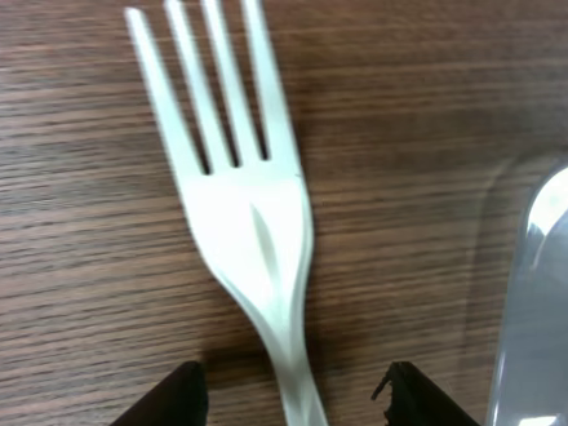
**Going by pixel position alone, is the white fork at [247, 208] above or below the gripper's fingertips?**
Above

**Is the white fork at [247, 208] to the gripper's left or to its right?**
Left

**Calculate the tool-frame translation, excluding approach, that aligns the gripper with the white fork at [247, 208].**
Left 0.5 inches; up 1.4 inches

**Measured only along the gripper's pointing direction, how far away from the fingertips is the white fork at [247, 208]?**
0.7 inches

